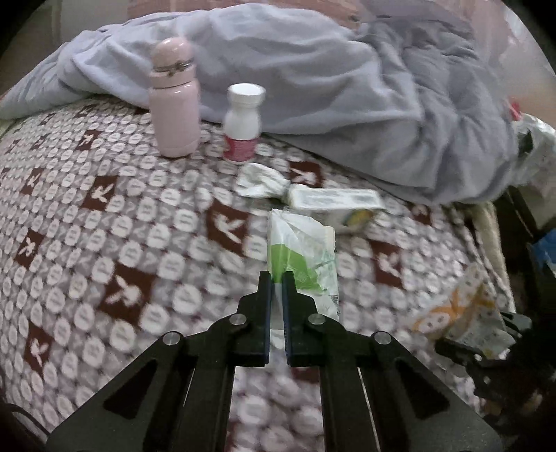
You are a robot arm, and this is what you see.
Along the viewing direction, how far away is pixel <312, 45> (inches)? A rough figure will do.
Roughly 8in from the viewpoint.
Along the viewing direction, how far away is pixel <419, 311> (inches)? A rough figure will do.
Roughly 8in from the viewpoint.
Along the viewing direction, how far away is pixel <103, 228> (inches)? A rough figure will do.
Roughly 7in from the viewpoint.
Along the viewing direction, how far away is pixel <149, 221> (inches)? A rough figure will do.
Roughly 8in from the viewpoint.
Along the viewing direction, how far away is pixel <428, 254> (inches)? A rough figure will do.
Roughly 10in from the viewpoint.
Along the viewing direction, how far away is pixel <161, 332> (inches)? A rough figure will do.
Roughly 6in from the viewpoint.
